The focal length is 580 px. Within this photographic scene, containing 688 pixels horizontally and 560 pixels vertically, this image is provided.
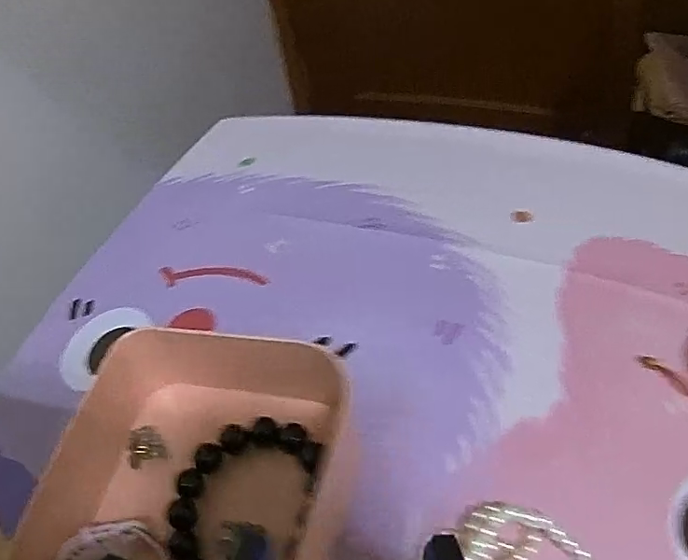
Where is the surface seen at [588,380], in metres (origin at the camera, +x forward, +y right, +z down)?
(0.269, 0.125, 0.047)

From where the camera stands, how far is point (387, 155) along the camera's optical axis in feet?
1.463

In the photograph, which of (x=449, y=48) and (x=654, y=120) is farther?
(x=449, y=48)

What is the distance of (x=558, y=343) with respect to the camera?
0.950 ft

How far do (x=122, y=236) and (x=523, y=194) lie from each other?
0.301 m

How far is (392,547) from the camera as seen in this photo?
0.727ft

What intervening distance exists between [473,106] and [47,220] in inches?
42.42

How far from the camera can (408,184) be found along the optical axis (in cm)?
41.2

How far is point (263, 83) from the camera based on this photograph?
1460 millimetres

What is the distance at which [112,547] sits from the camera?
0.725 ft

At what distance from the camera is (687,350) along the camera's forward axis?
274 millimetres

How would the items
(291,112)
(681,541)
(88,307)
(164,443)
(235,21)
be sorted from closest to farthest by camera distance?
(681,541)
(164,443)
(88,307)
(235,21)
(291,112)

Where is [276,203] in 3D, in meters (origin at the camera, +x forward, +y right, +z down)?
(0.419, -0.049, -0.058)

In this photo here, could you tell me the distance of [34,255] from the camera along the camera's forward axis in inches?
33.73

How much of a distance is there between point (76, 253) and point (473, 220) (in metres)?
0.805

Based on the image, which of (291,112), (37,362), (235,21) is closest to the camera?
(37,362)

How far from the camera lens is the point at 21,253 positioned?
0.829 m

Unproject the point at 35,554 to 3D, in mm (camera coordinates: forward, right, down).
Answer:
(206, -139, 115)

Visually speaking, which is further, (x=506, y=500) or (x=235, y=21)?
(x=235, y=21)

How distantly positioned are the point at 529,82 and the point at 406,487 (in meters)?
1.332

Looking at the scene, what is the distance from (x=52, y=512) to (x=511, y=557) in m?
0.205

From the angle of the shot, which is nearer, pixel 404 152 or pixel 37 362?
pixel 37 362

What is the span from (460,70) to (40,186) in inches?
40.64
